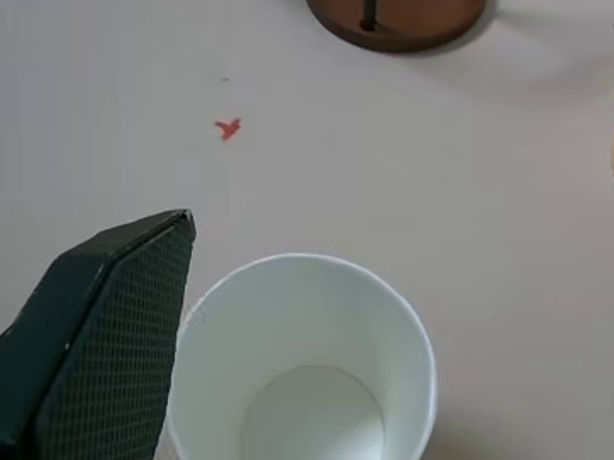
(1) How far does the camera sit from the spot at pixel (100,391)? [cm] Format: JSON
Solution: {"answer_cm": 7.3}
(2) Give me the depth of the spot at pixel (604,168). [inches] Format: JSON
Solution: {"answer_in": 12.1}
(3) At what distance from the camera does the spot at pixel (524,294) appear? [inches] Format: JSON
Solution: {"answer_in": 11.1}
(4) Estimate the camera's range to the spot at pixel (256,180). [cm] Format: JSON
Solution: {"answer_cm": 30.7}
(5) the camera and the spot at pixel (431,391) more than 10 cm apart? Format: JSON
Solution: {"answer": true}
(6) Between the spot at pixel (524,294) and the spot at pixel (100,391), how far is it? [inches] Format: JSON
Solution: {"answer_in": 9.3}
